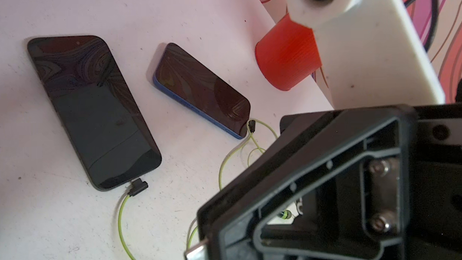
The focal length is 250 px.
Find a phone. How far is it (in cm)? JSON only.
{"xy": [78, 69], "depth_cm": 24.4}
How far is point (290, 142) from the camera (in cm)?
10.2
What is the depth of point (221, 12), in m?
0.440
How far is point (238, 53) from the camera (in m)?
0.428
